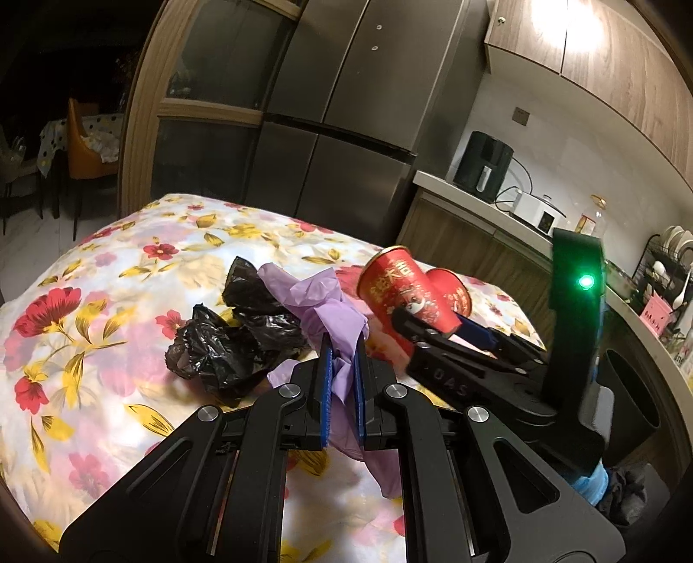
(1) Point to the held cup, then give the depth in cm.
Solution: <403, 286>, 20.8 centimetres
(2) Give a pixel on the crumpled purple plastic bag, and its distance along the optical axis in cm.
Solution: <323, 299>, 12.4 centimetres
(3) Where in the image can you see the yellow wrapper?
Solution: I can't see the yellow wrapper here.
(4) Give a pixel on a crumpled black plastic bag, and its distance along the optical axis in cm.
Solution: <230, 347>, 14.4 centimetres
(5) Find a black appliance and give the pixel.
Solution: <483, 167>
